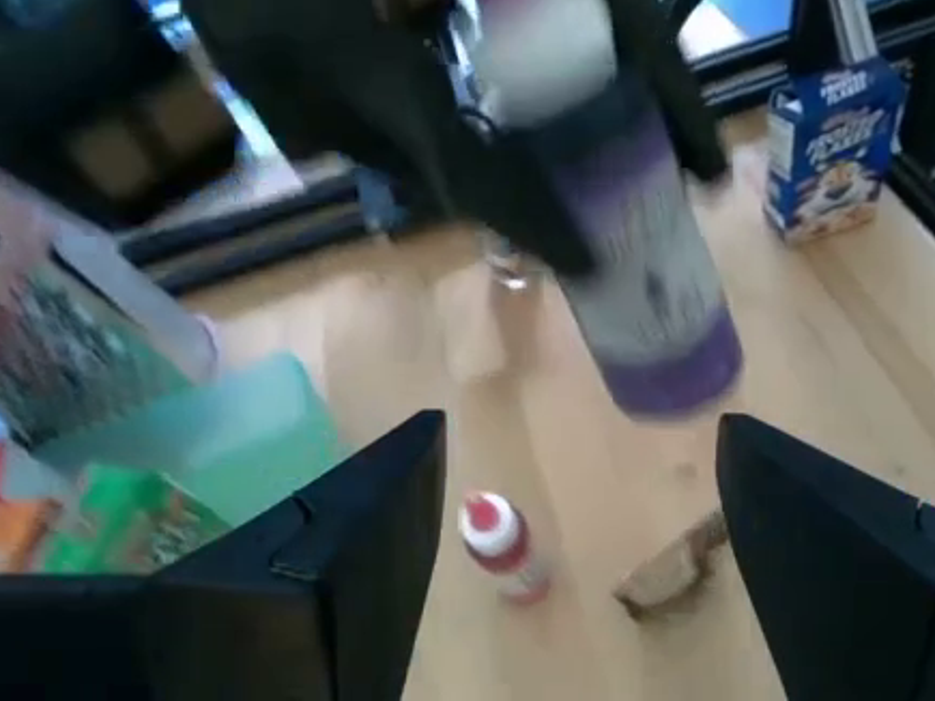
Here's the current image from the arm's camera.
Prompt: Which wording, closer to or farther from, turns 'the purple bottle located at [579, 106] is ___ the lens than the red-capped jar' into a correct statement?
Response: closer to

Prompt: Were the two exactly the same model, which would appear tinier in this gripper's view, the red-capped jar or the purple bottle located at [579, 106]?
Response: the red-capped jar

